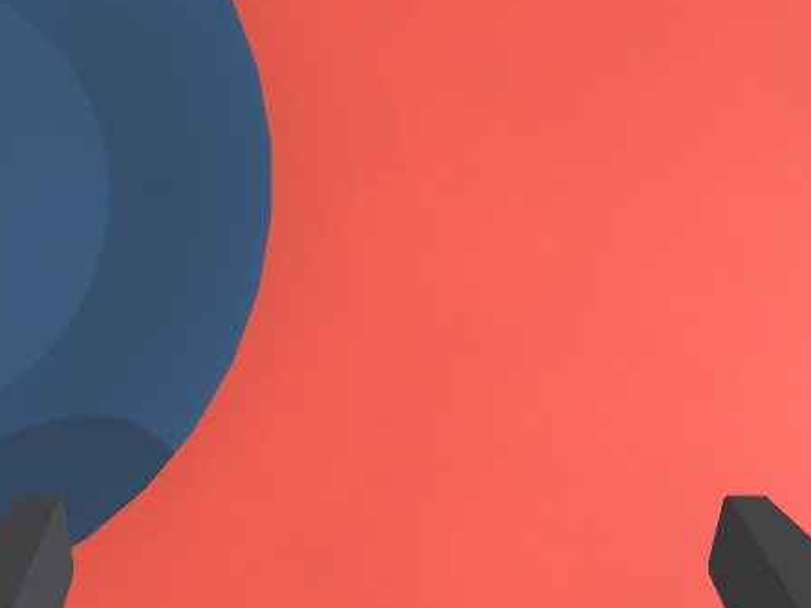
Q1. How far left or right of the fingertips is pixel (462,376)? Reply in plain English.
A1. 0.026 meters to the right.

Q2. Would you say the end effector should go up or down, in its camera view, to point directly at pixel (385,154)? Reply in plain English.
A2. Shift up.

